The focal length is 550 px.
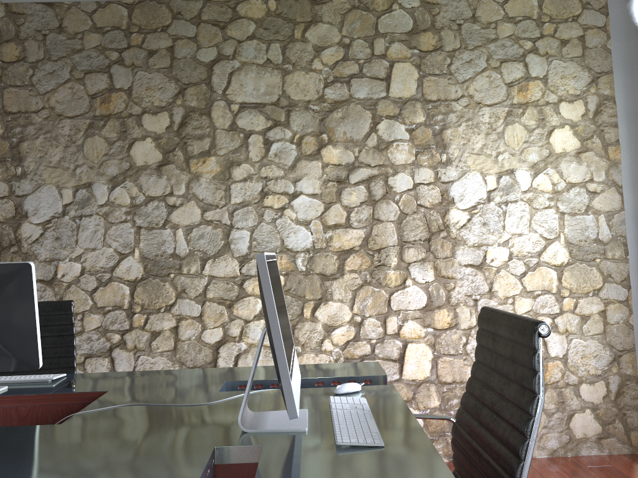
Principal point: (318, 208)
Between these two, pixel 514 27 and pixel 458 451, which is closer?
pixel 458 451

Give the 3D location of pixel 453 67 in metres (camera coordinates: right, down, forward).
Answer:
(0.81, -0.85, 3.35)

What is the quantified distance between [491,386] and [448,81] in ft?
7.20

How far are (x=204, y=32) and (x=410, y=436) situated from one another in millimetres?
2691

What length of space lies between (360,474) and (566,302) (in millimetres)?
2464

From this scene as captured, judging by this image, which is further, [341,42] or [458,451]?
[341,42]

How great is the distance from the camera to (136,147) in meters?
3.26

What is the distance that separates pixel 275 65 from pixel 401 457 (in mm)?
2550

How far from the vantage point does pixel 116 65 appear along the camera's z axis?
10.8 feet

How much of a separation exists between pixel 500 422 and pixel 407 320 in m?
1.76

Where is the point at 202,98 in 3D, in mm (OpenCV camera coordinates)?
(-696, -656, 3302)

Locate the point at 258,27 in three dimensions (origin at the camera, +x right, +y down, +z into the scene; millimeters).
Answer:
(-365, -1100, 3346)

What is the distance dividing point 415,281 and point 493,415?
5.66ft

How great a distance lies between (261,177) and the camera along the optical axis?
3270mm

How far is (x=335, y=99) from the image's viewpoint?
3.32 meters

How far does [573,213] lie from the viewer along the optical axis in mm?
3291

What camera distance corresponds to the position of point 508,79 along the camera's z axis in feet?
11.0

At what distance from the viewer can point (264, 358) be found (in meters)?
3.17

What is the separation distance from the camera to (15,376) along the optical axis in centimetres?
228

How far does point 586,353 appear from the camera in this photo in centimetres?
322

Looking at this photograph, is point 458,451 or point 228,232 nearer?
point 458,451
